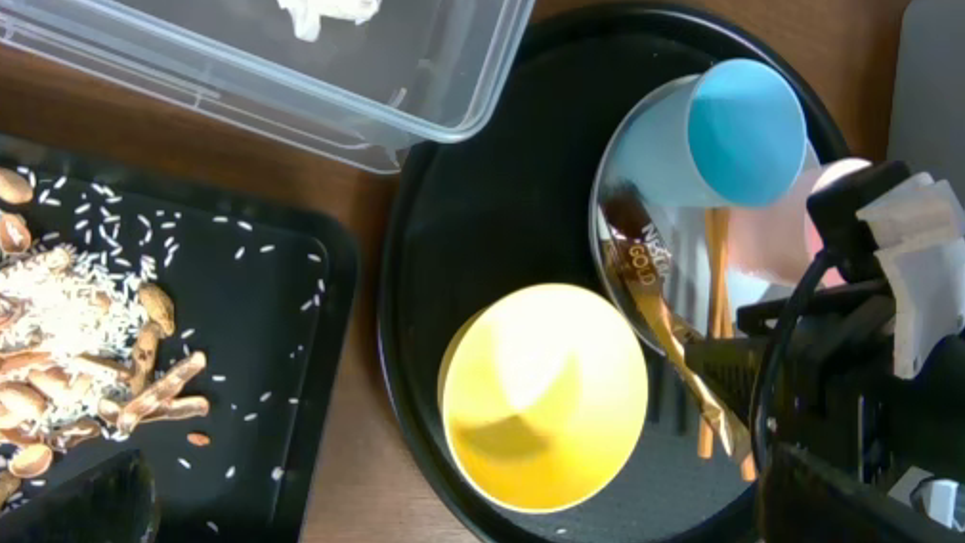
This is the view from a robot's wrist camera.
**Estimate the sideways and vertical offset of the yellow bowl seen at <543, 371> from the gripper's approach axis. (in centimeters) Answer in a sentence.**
The in-plane displacement from the gripper axis to the yellow bowl seen at <543, 371> amounts to 4.9 centimeters to the right and 15.0 centimeters down.

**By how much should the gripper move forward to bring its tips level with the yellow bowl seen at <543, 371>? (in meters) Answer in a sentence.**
The approach-axis offset between the TCP and the yellow bowl seen at <543, 371> is 0.233 meters.

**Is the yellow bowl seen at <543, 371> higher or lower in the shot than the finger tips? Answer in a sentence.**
The yellow bowl seen at <543, 371> is higher in the shot.

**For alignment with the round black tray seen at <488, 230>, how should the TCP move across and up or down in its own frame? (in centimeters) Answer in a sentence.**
The sideways and vertical offset from the gripper's axis to the round black tray seen at <488, 230> is 1.6 centimeters to the right and 7.2 centimeters down.

